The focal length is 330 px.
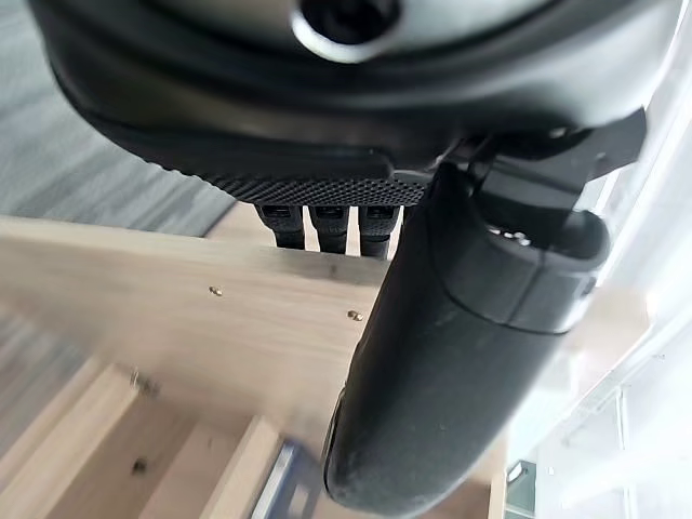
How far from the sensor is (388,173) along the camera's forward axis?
0.065m

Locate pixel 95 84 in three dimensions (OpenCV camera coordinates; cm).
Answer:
(-4.2, -3.0, 5.1)

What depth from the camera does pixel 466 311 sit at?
0.060 m

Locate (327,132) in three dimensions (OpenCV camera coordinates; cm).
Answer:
(-0.6, -2.4, 5.6)

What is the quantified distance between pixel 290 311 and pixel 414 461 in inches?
4.47

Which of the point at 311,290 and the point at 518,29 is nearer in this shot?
the point at 518,29

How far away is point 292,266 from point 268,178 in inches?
3.04

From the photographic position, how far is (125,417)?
2.215ft

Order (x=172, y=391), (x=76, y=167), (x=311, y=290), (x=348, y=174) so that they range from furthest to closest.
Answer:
(x=76, y=167) → (x=172, y=391) → (x=311, y=290) → (x=348, y=174)

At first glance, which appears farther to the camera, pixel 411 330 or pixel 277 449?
pixel 277 449

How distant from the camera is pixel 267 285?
0.159m

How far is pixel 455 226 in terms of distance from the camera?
5.6 cm

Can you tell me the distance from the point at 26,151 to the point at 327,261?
2.529 ft

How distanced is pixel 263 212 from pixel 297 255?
28mm

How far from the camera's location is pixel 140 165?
0.779 meters

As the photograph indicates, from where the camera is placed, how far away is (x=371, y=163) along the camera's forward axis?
61mm

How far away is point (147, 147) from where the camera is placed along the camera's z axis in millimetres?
60

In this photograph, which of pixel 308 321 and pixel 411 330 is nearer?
pixel 411 330

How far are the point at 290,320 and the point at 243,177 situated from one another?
125 millimetres

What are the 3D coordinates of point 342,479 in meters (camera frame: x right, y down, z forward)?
(-0.005, 0.053, 0.085)

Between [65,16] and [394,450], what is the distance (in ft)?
0.304

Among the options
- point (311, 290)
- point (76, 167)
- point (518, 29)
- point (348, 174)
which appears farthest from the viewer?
point (76, 167)

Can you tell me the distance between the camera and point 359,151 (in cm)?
5.8
